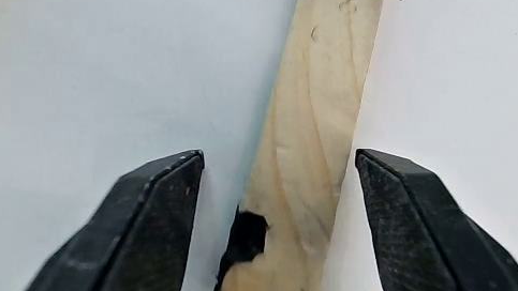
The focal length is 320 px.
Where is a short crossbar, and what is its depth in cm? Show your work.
Pixel: (327, 64)
Endpoints: (271, 93), (358, 112)
Size in the image = √((358 - 271)² + (112 - 93)²) = 89 px
Actual size ≈ 2.8 cm
Depth = focal length × actual size / size in the image = 320 × 2.8 / 89 = 10.1 cm
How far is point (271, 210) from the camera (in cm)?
9.3
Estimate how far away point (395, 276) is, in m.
0.071
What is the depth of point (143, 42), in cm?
10.5
